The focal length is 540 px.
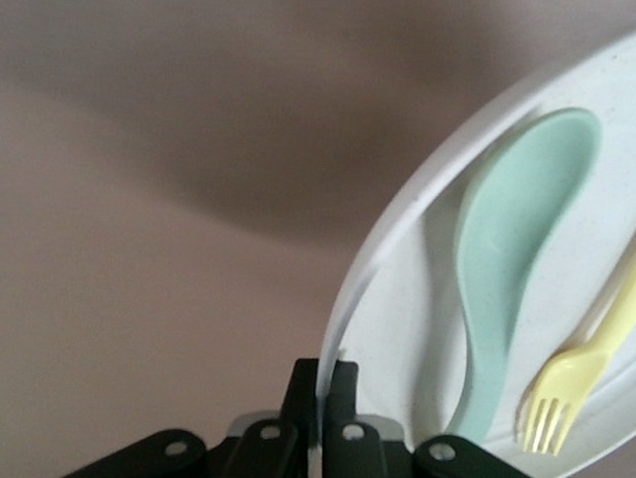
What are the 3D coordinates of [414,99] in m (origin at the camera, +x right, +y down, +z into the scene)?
(0.056, -0.081, 0.304)

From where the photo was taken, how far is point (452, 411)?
19.3 centimetres

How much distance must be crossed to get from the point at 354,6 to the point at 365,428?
22.6cm

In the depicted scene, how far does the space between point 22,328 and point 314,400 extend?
12.41 inches

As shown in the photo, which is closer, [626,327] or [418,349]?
[418,349]

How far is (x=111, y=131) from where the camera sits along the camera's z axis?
310 mm

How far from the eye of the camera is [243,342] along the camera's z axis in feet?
1.310

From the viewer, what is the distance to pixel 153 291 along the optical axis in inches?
14.66

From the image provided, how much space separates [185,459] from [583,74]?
0.406 feet

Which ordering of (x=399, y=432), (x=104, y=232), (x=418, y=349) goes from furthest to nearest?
(x=104, y=232), (x=418, y=349), (x=399, y=432)

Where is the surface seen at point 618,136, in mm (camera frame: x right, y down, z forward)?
(86, -29, 147)

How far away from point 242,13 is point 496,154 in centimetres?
19.5

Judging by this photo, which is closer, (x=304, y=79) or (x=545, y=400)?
(x=545, y=400)

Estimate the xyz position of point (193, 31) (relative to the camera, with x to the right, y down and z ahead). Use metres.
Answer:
(-0.065, -0.109, 0.281)

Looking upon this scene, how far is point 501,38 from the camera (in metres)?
0.286

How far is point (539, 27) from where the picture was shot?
0.926ft

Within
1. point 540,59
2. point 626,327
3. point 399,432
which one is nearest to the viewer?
point 399,432

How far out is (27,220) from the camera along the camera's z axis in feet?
1.117

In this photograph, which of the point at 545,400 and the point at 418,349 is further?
the point at 545,400

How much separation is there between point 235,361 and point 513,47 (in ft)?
0.942

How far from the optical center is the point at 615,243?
6.96 inches

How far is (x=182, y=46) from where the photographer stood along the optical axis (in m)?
0.286

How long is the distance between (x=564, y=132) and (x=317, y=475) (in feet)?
0.599
